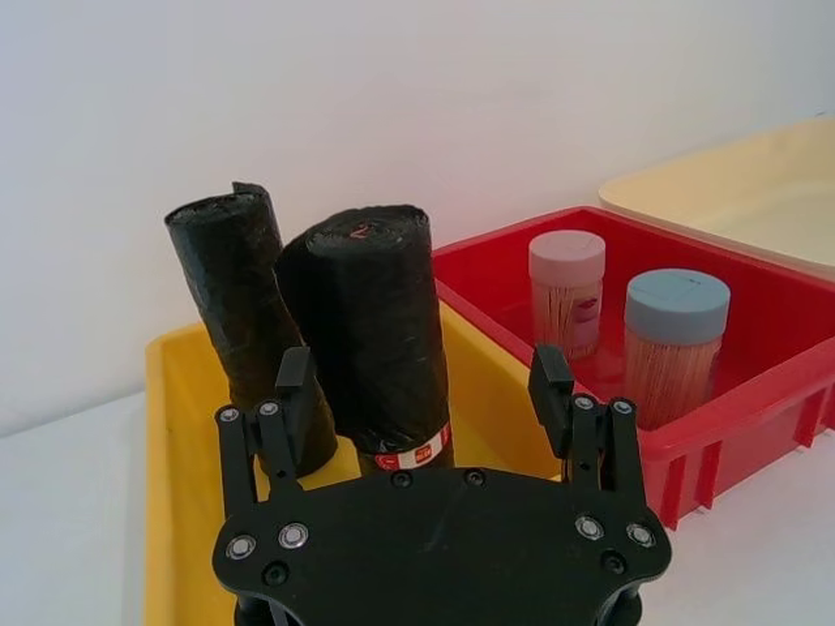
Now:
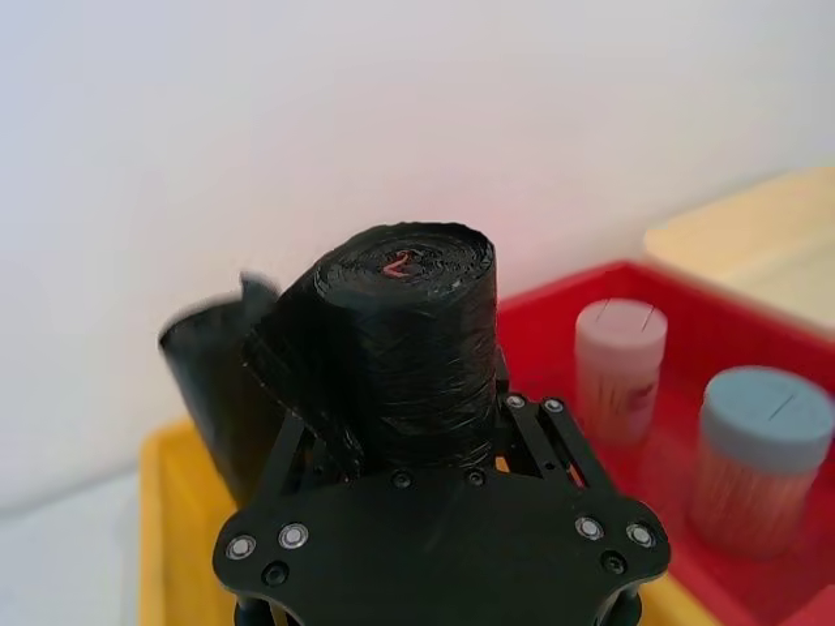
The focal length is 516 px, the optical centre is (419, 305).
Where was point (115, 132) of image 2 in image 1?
[130, 122]
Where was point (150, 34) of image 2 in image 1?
[159, 42]
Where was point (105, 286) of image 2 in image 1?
[119, 253]
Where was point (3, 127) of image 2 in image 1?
[39, 117]
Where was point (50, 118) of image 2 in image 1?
[77, 110]
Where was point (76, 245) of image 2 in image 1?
[96, 218]
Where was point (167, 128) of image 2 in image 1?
[173, 119]
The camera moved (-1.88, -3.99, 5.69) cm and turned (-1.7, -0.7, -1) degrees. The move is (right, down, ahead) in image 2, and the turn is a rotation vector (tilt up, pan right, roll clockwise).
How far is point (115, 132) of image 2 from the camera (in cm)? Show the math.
Match in image 1: (130, 122)
Lens distortion: small
Without the rotation = (130, 122) rotated by (1.7, 0.7, 1) degrees = (138, 101)
Shift in y = 101 − 132 = -31 px
Pixels from centre = 101 − 305 = -204 px
Depth = (focal length × move down − pixels from centre × move ahead) ÷ shift = (516 × (-3.99) − (-204) × 5.69) ÷ (-31) = (-2058.84 − (-1160.76)) ÷ (-31) = -898.08 ÷ (-31) = 29.0 cm
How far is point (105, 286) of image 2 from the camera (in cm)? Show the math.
Match in image 1: (119, 253)
Lens distortion: small
Without the rotation = (119, 253) rotated by (1.7, 0.7, 1) degrees = (127, 233)
Shift in y = 233 − 286 = -53 px
Pixels from centre = 233 − 305 = -72 px
Depth = (focal length × move down − pixels from centre × move ahead) ÷ shift = (516 × (-3.99) − (-72) × 5.69) ÷ (-53) = (-2058.84 − (-409.68)) ÷ (-53) = -1649.16 ÷ (-53) = 31.1 cm
